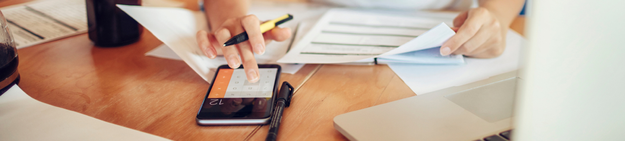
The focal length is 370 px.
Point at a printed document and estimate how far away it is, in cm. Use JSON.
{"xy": [185, 37], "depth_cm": 44.9}
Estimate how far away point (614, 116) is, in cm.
21.6
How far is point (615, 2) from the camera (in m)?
0.192
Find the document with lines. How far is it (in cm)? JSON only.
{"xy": [372, 40], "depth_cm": 46.5}
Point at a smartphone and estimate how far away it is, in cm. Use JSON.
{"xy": [239, 97], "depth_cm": 34.2}
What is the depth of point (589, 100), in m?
0.203
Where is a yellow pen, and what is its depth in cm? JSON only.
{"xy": [262, 29], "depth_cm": 43.2}
